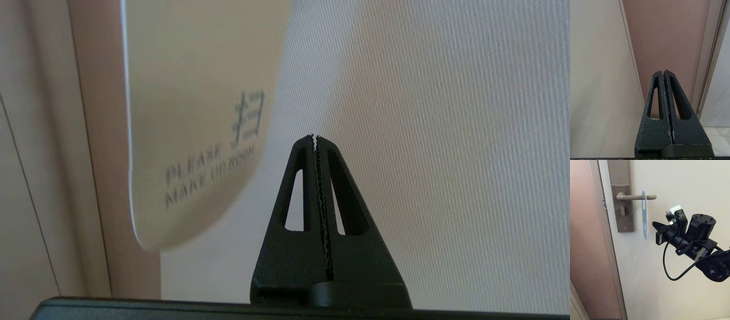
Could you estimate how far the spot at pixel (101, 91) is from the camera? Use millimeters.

438 mm

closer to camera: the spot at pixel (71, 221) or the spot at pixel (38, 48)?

The spot at pixel (38, 48)

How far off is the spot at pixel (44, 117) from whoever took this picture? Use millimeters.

462 mm

